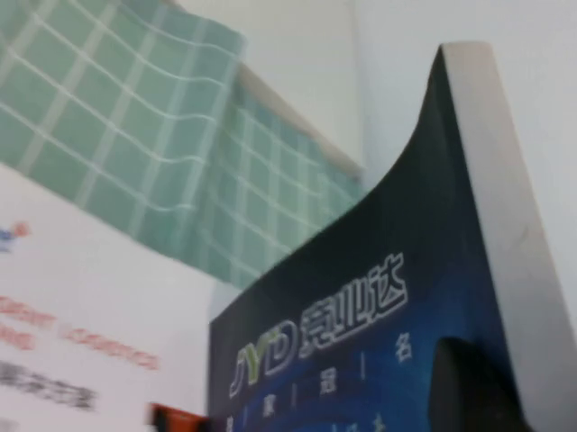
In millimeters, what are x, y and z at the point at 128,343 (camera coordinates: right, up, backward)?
(-78, -62, -279)

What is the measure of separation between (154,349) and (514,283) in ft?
0.740

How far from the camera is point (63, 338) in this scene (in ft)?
0.831

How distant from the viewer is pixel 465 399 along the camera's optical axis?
0.279 feet

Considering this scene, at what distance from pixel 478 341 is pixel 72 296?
0.213m

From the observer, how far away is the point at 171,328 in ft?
0.999

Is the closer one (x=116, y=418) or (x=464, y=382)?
(x=464, y=382)

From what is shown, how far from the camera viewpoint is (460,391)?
3.44 inches

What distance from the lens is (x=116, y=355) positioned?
271 millimetres

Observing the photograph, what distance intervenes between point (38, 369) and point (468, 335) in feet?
0.644

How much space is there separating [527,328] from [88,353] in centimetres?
21.6

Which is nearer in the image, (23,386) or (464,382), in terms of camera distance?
(464,382)

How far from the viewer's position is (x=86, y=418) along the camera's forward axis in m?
0.244

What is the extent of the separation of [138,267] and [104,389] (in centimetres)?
7.2

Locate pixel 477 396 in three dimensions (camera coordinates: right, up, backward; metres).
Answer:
(0.031, -0.027, -0.086)

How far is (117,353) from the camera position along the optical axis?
0.272 m

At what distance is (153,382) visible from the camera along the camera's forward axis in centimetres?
28.0

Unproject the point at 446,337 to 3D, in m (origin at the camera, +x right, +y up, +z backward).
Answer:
(0.033, -0.023, -0.111)

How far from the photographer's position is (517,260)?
0.339ft

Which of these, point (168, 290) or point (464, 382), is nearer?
point (464, 382)
